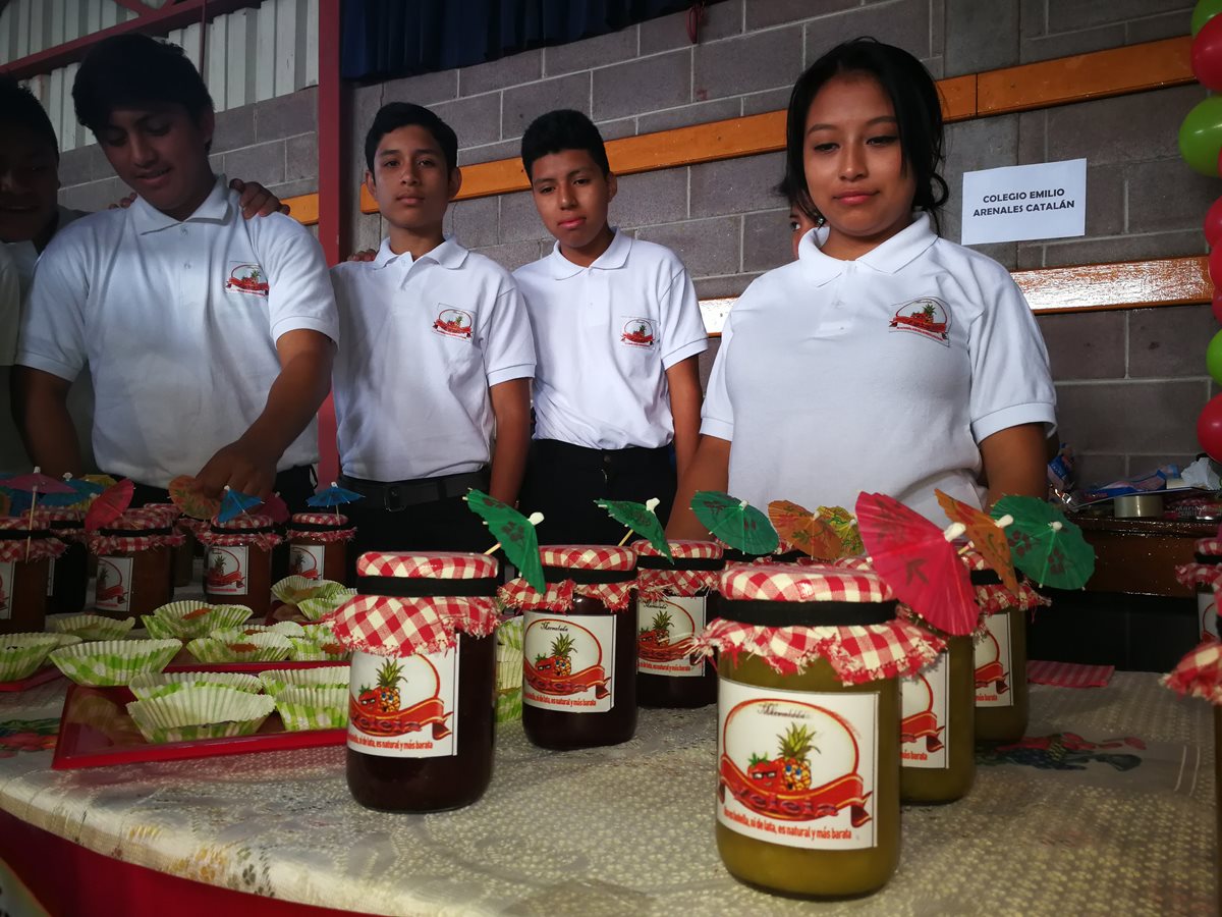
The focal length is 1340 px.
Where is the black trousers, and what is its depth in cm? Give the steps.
Pixel: (589, 483)
Edge pixels: (518, 499), (673, 476)
Size in pixels = sqrt((673 - 518)**2 + (499 - 476)**2) = 157 px
True size ~ 25.2 cm
Distance = focal length * true size / size in pixels = 1340 * 25.2 / 157 = 215.1 cm
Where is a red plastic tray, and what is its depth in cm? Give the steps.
Pixel: (124, 742)
Edge pixels: (59, 735), (344, 730)
Size in pixels = sqrt((344 - 59)**2 + (735 - 730)**2) = 285 px
True size ~ 19.4 cm
Distance = focal length * true size / size in pixels = 1340 * 19.4 / 285 = 91.2 cm
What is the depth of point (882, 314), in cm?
123.4
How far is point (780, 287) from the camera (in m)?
1.323
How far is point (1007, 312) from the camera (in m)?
1.198
